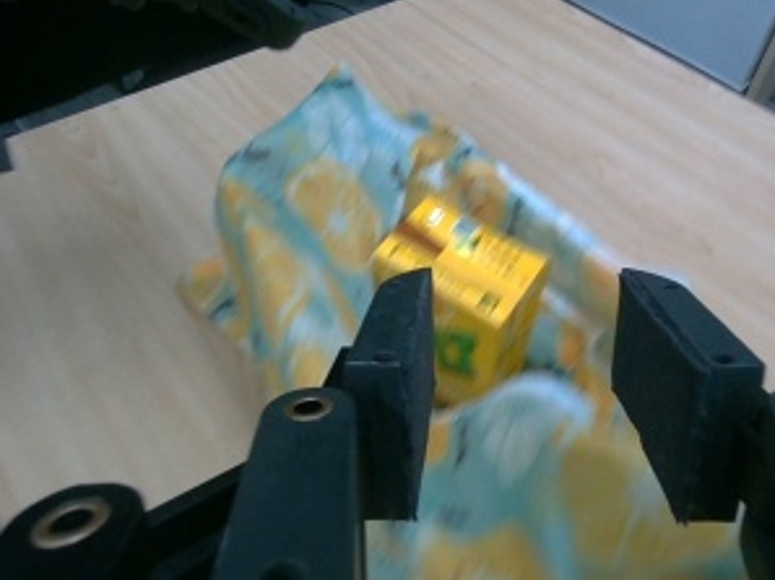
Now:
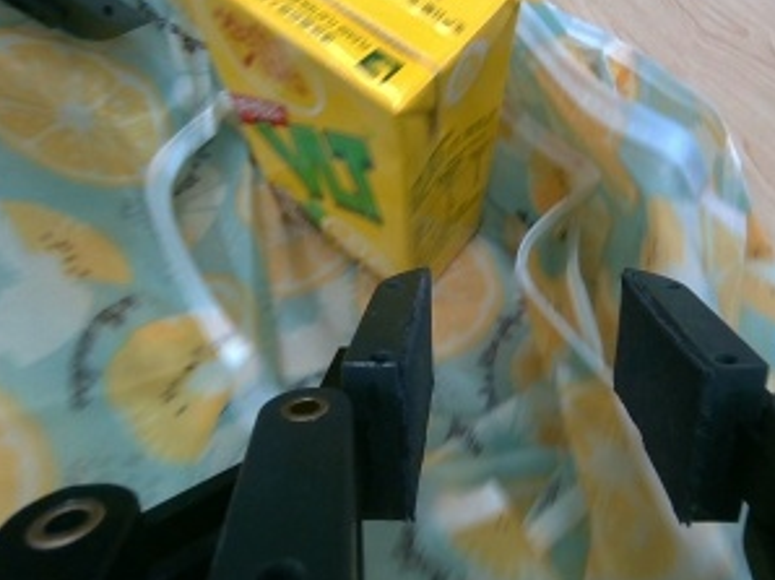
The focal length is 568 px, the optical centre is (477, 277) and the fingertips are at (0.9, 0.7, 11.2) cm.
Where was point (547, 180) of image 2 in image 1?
[570, 342]
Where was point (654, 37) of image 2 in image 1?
[623, 238]
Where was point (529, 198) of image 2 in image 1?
[555, 356]
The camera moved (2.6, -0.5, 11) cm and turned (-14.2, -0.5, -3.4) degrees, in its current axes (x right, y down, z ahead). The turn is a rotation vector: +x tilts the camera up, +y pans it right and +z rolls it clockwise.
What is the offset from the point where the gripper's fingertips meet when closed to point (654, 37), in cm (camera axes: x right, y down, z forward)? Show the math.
In image 1: (623, 238)
Lens distortion: small
With the camera's turn undone = (623, 238) rotated by (14.2, 0.5, 3.4) degrees = (642, 100)
Disparity in y = 100 − 37 = 63 px
Pixels from centre = 100 − 277 = -177 px
Depth = (focal length × move down − pixels from centre × move ahead) ÷ disparity = (568 × (-0.5) − (-177) × 11) ÷ 63 = (-284 − (-1947)) ÷ 63 = 1663 ÷ 63 = 26.4 cm
Right of the camera = (x − centre x) × depth ÷ focal length = (654 − 477) × 26.4 ÷ 568 = 8.2 cm
Down from the camera = (y − centre y) × depth ÷ focal length = (37 − 277) × 26.4 ÷ 568 = -11.2 cm
Offset = (right, down, depth) − fingertips = (8.2, -11.2, 26.4) − (0.9, 0.7, 11.2) = (7.3, -11.9, 15.2) cm
If I closed now, would that point be between the fingertips? no
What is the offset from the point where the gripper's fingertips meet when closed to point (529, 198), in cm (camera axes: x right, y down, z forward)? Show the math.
In image 1: (555, 356)
Lens distortion: small, but the point shifts too little to triangulate reliably
Depth by eye ≈ 20.6 cm
Right of the camera = (x − centre x) × depth ÷ focal length = (529 − 477) × 20.6 ÷ 568 = 1.9 cm
Down from the camera = (y − centre y) × depth ÷ focal length = (198 − 277) × 20.6 ÷ 568 = -2.9 cm
Offset = (right, down, depth) − fingertips = (1.9, -2.9, 20.6) − (0.9, 0.7, 11.2) = (1.0, -3.6, 9.4) cm
If I closed now, would that point be between the fingertips? no
